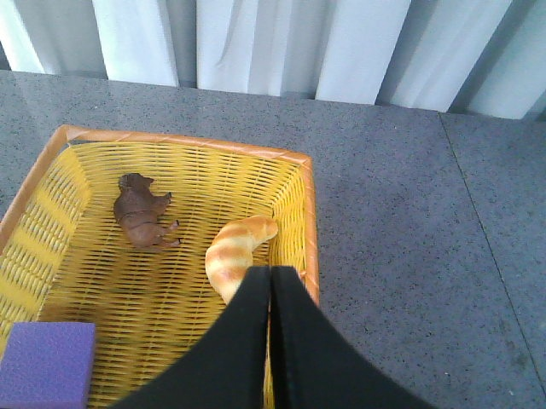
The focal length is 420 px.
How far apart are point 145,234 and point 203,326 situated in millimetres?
113

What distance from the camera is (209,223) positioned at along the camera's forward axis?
1.596ft

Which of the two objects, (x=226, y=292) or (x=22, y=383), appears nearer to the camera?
(x=22, y=383)

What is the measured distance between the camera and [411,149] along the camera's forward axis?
62.0cm

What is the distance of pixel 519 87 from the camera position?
65.1 centimetres

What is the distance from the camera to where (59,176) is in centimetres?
44.4

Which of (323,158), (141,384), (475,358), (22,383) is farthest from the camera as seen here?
(323,158)

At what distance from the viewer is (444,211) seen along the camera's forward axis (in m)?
0.554

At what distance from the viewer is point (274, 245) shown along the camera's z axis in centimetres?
47.1

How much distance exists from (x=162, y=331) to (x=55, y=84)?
406mm

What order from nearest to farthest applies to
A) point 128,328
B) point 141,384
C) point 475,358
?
point 141,384, point 128,328, point 475,358

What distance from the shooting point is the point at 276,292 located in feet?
0.313

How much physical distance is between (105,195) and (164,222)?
7.9 cm

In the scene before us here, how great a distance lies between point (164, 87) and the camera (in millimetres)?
628

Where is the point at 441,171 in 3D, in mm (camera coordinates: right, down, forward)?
(243, -33, 599)

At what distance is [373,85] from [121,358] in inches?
19.52

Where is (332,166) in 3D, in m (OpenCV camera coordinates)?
(0.085, -0.039, 0.577)

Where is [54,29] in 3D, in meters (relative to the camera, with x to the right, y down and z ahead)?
(-0.299, -0.229, 0.587)

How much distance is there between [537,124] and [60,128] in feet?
2.332

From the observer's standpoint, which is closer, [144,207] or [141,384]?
[141,384]

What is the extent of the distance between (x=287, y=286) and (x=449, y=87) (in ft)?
2.088

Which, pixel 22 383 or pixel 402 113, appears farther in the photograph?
pixel 402 113

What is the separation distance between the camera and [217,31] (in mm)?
559
